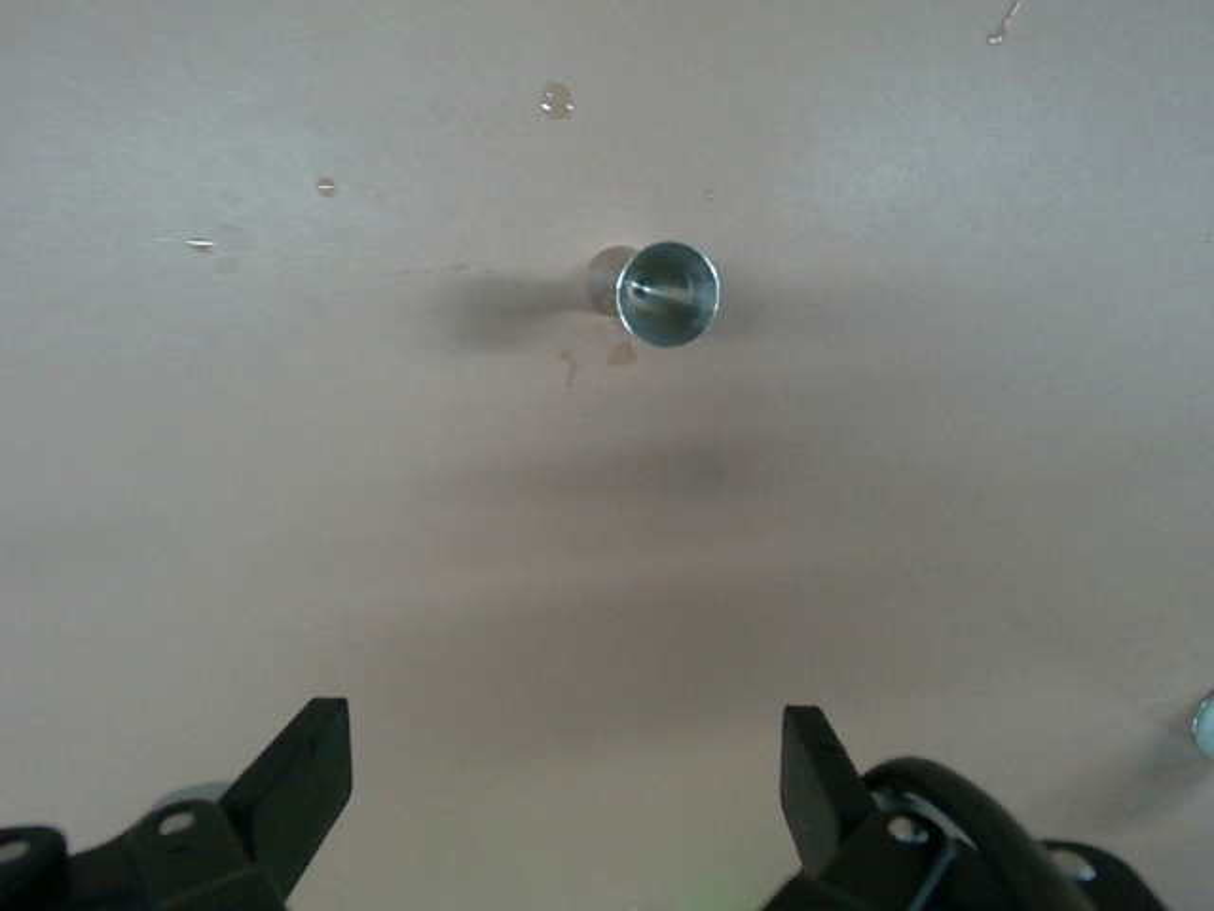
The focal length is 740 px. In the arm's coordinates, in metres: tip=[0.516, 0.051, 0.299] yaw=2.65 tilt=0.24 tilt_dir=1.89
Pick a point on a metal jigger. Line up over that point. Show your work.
Metal jigger: at (664, 285)
Going straight down, the gripper lands at: (509, 444)
Offset right in the picture ≈ 0.072 m
Offset up in the picture ≈ 0.096 m
Picture right, in the arm's axes = (cos(yaw), sin(yaw)) = (cos(2.65), sin(2.65)) = (-0.882, 0.472)
Picture up, in the arm's axes = (-sin(yaw), cos(yaw)) = (-0.472, -0.882)
Move = offset right * picture right + offset up * picture up = 0.072 * (-0.882, 0.472) + 0.096 * (-0.472, -0.882) = (-0.109, -0.051) m
New position = tip + move = (0.516, 0.051) + (-0.109, -0.051) = (0.407, 0.000) m
Length of the move = sqrt((-0.109)^2 + (-0.051)^2) = 0.120 m
Lined up before moving (within 0.02 m)? 0.120 >= 0.02, so no
